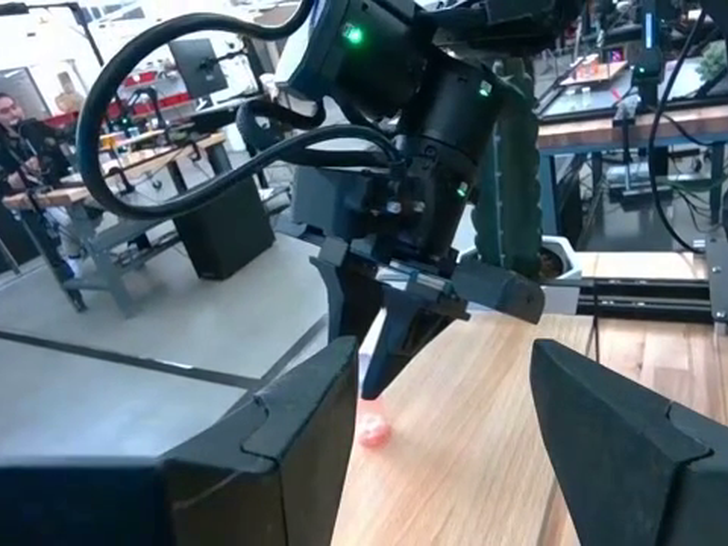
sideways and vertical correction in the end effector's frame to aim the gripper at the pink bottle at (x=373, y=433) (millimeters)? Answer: 35 mm left; 155 mm down.
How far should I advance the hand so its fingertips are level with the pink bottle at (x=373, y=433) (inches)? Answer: 7.0 in.
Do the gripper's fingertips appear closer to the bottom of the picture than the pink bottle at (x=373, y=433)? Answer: No.
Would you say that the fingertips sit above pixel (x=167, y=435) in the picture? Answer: Yes.
